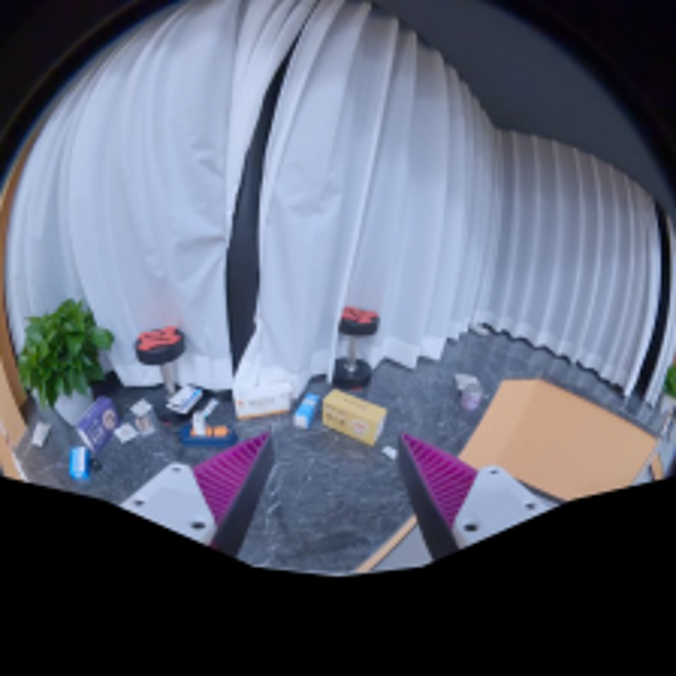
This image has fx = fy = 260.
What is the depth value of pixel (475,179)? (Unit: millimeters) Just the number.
1115

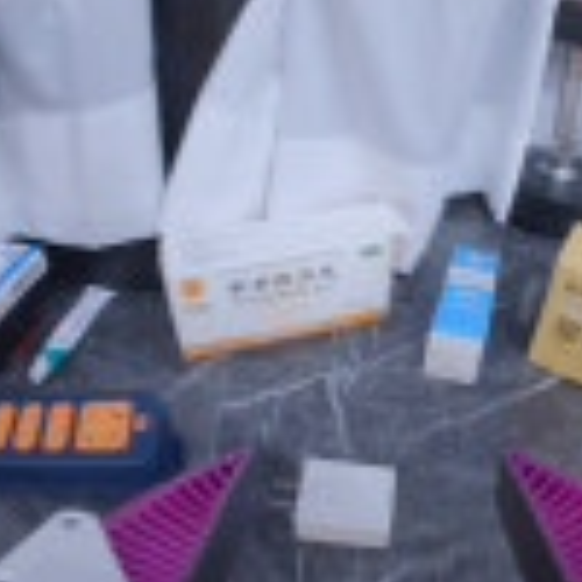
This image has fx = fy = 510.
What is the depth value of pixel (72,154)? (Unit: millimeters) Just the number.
358

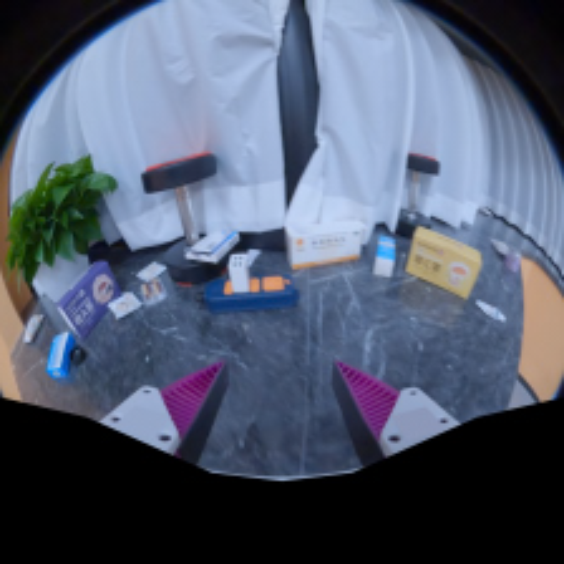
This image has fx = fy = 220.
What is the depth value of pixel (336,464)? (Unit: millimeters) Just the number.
172

